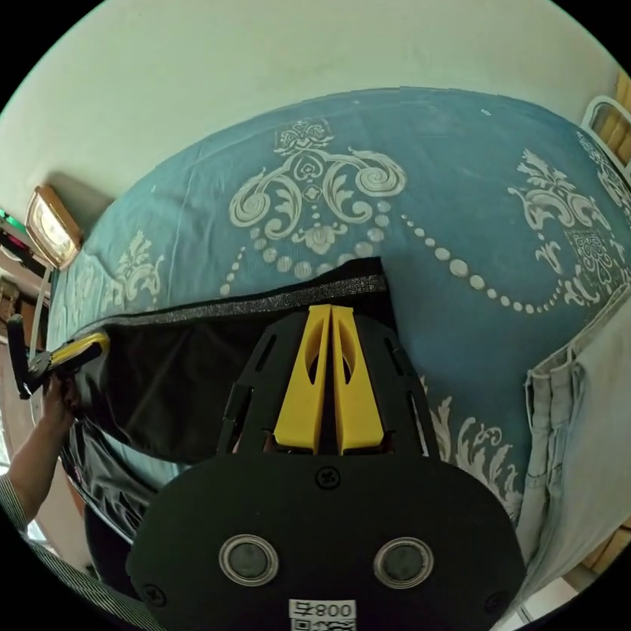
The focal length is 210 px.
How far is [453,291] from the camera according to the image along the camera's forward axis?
0.186 metres

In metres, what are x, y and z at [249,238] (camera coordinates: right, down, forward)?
(-0.089, -0.101, 0.269)

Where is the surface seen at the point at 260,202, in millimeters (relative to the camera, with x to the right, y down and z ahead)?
(-82, -162, 283)

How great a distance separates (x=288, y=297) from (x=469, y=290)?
18.8 cm

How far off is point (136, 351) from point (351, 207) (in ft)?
1.194

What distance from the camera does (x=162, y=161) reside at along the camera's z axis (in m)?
0.450

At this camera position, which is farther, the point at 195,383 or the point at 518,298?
the point at 195,383

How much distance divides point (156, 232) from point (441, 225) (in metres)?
0.486

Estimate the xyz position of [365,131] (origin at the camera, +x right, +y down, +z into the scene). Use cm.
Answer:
(7.9, -30.7, 27.7)

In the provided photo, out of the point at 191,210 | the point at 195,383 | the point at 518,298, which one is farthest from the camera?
the point at 191,210

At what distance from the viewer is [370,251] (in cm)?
21.9

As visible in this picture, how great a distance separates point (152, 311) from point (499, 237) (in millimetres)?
502

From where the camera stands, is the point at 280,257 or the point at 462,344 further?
the point at 280,257

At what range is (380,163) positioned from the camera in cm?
25.0

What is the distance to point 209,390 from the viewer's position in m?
0.219

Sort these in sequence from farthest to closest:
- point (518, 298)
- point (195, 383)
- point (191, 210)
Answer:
point (191, 210) > point (195, 383) > point (518, 298)

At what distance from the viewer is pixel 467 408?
154 mm

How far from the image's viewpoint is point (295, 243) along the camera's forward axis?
9.73 inches

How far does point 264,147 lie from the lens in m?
0.324

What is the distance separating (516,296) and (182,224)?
498 millimetres

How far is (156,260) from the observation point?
1.064ft

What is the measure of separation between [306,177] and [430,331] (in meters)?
0.263

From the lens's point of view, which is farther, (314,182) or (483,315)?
(314,182)
